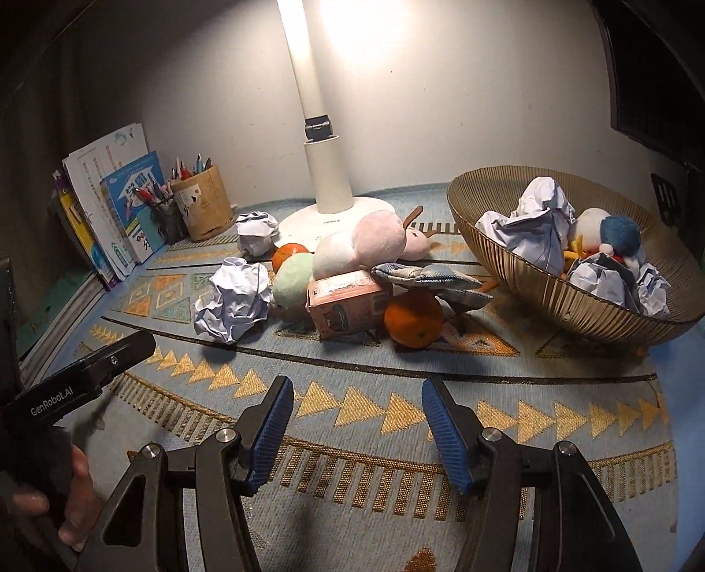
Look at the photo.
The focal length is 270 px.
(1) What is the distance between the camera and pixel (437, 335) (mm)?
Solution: It's about 174 mm away.
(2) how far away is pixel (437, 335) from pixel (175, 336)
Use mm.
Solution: Around 252 mm.
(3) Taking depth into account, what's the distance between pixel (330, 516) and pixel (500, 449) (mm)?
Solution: roughly 96 mm
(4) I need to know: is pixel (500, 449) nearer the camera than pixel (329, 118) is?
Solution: yep
